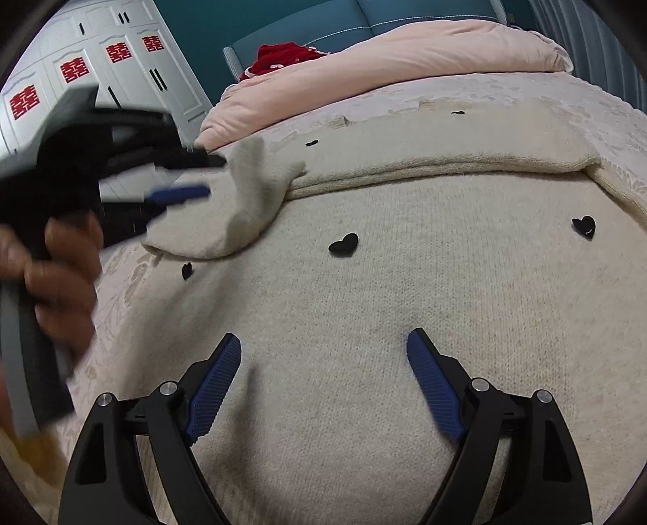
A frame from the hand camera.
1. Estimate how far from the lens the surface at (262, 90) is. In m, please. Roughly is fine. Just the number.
0.70
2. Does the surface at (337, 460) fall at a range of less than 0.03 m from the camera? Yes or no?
No.
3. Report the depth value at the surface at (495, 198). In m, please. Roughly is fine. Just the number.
0.14
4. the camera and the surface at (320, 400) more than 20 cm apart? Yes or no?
No.
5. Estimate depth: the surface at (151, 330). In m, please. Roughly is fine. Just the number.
0.18
